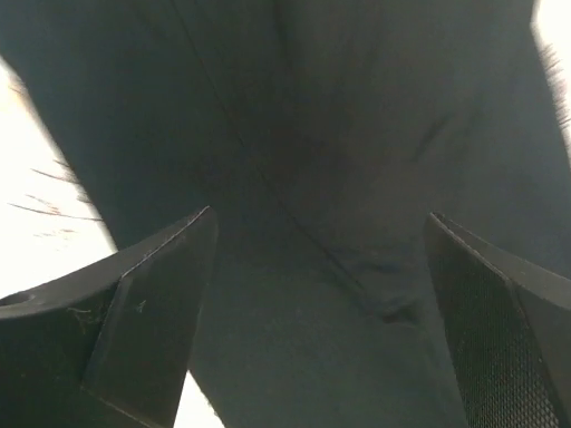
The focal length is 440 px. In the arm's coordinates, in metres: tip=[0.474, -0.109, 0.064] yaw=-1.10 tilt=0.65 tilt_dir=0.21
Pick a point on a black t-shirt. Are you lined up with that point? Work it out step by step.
Black t-shirt: pixel (340, 87)
Where the gripper would land if it went straight down: (296, 182)
Offset right in the picture: about 0.019 m
Offset up in the picture: about 0.042 m
Picture right, in the arm's axes = (cos(yaw), sin(yaw)) = (cos(-1.10), sin(-1.10)) = (0.454, -0.891)
Picture up, in the arm's axes = (-sin(yaw), cos(yaw)) = (0.891, 0.454)
Move = offset right * picture right + offset up * picture up = 0.019 * (0.454, -0.891) + 0.042 * (0.891, 0.454) = (0.046, 0.002) m
New position = tip + move = (0.474, -0.109) + (0.046, 0.002) = (0.520, -0.107) m
Length of the move = sqrt(0.046^2 + 0.002^2) = 0.046 m
Lined up (within 0.02 m)? 0.046 >= 0.02, so no
